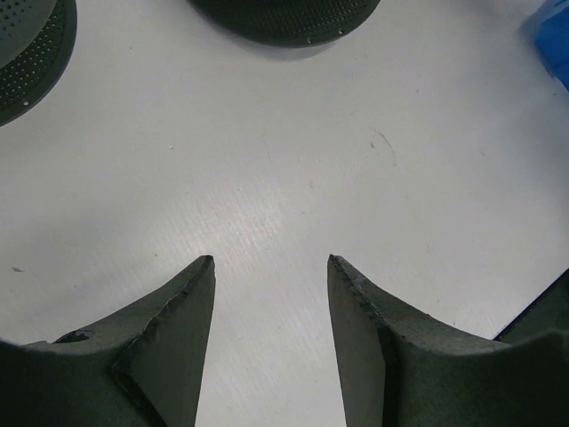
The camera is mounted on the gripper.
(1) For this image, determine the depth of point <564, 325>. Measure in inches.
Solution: About 17.4 in.
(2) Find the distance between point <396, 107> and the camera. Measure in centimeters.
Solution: About 38.7 cm.
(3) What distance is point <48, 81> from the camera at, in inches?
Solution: About 10.6 in.
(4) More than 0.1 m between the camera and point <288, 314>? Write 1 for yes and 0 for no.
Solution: 1
